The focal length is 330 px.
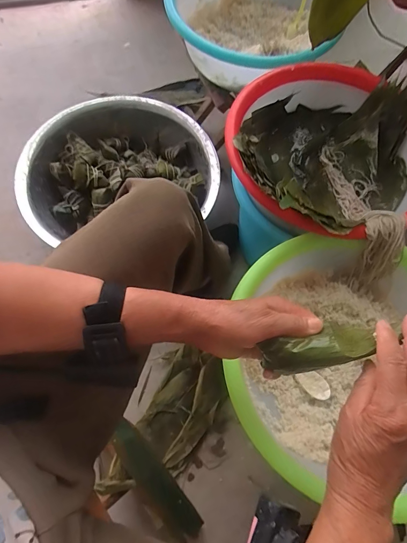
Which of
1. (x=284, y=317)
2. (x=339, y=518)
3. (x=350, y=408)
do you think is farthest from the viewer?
(x=284, y=317)

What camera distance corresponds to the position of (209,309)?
0.31m

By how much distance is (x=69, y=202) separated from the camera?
865 millimetres

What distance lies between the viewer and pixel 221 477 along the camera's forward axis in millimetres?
700

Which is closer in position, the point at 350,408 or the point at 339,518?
the point at 339,518

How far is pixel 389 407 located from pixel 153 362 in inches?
23.69

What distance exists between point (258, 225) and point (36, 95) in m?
0.94

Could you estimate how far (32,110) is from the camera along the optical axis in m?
1.17

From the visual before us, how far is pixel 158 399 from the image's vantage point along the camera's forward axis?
742mm

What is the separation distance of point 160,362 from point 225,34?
82.6 centimetres

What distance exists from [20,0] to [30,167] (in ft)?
3.57

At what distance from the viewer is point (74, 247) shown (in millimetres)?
368

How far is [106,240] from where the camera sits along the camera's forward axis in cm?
35.7

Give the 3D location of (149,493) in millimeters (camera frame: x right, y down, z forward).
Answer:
(-111, 458, 662)

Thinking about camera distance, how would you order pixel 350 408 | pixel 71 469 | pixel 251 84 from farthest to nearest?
1. pixel 251 84
2. pixel 71 469
3. pixel 350 408

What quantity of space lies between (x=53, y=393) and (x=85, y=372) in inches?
2.43

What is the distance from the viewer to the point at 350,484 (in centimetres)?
24.7

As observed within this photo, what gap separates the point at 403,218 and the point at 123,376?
459 mm

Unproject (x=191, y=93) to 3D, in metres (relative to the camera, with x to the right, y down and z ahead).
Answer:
(-0.037, -0.564, 1.104)

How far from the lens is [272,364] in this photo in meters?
0.32

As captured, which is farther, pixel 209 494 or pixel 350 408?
pixel 209 494

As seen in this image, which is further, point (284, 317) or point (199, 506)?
point (199, 506)

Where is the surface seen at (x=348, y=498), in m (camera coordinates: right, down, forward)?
(0.113, 0.177, 0.245)
